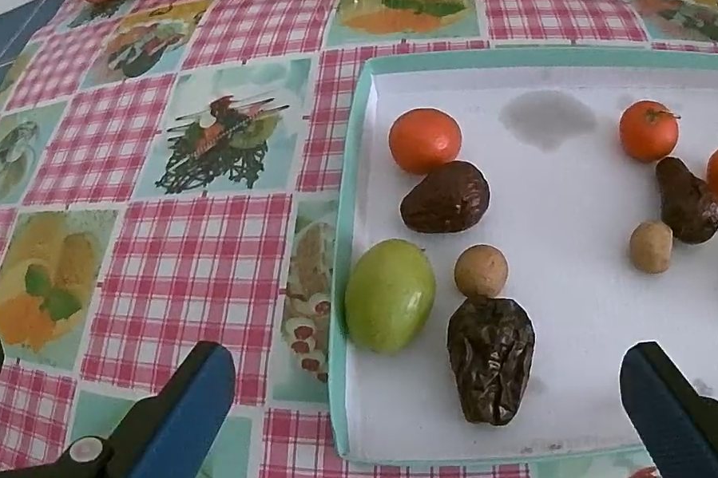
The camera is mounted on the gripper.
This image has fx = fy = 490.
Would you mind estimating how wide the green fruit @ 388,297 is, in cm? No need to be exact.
4 centimeters

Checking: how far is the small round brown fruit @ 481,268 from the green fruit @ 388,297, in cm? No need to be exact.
5 centimeters

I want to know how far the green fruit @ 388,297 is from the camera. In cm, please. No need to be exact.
20 centimeters

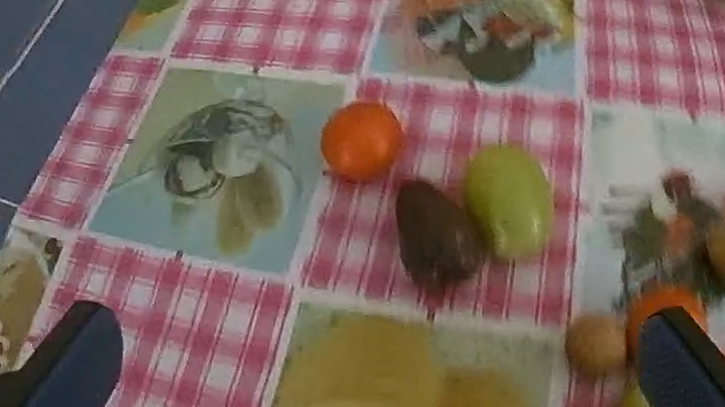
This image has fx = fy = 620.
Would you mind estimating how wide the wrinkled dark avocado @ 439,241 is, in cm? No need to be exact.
3 centimeters

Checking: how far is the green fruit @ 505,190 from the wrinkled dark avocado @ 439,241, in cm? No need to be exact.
4 centimeters

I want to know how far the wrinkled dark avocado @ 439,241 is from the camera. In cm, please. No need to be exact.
24 centimeters

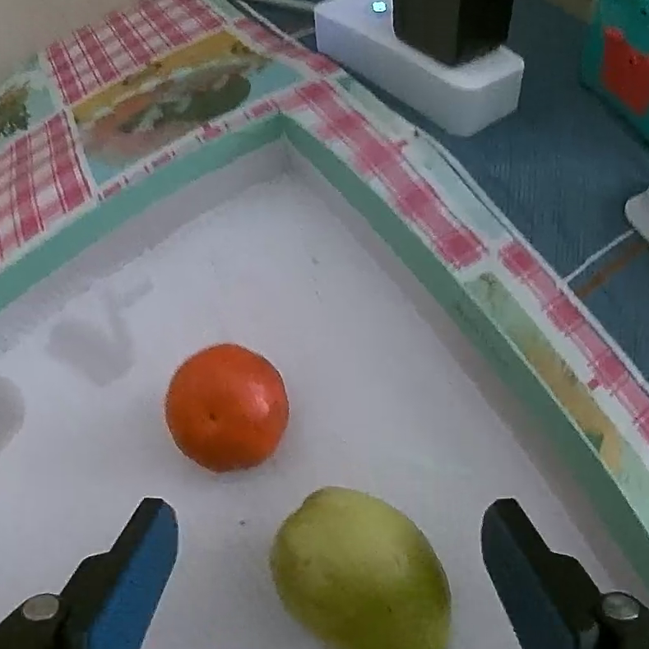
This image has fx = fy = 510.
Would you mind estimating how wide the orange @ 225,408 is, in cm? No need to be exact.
3 centimeters

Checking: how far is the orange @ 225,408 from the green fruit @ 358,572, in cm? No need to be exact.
6 centimeters

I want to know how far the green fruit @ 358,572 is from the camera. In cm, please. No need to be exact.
10 centimeters

